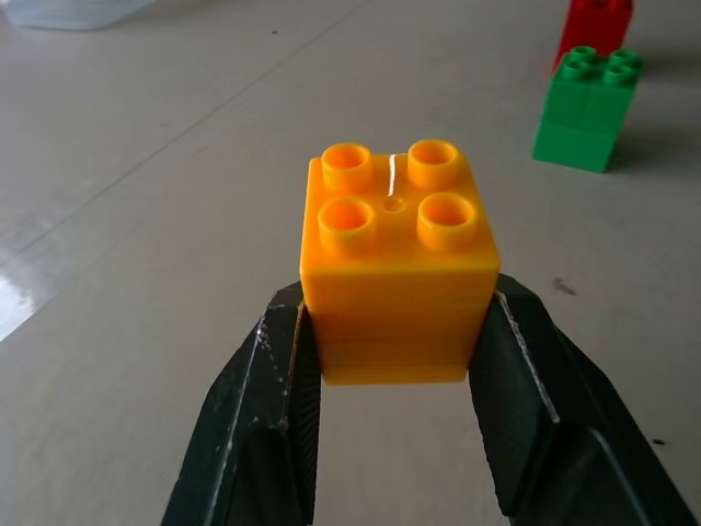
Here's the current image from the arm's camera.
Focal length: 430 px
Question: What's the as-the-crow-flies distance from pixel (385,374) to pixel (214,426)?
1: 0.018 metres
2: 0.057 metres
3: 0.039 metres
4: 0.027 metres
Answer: 3

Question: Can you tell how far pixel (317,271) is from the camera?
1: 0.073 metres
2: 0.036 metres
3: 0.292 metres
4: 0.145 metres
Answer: 1

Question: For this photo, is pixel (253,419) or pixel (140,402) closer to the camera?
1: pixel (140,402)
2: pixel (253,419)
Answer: 2

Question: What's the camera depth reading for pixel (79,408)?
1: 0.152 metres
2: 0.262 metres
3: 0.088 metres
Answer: 1

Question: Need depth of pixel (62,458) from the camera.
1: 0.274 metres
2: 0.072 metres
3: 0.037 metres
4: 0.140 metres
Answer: 4

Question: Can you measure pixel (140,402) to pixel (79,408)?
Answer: 0.022 metres

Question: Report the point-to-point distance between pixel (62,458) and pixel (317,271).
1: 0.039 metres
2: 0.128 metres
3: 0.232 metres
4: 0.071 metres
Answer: 2

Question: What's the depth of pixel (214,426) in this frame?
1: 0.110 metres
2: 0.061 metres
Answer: 2

